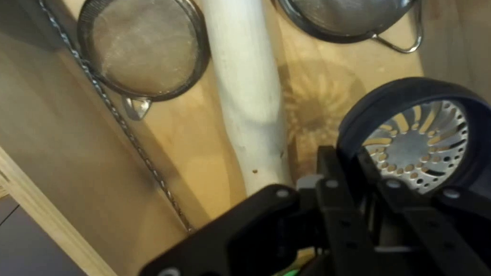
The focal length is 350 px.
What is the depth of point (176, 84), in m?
0.22
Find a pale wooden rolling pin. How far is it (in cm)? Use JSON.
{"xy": [245, 49], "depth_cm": 18.9}
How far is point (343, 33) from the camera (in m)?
0.22
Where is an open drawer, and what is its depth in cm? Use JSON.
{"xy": [52, 168], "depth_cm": 16.6}
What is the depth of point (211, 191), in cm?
26.4
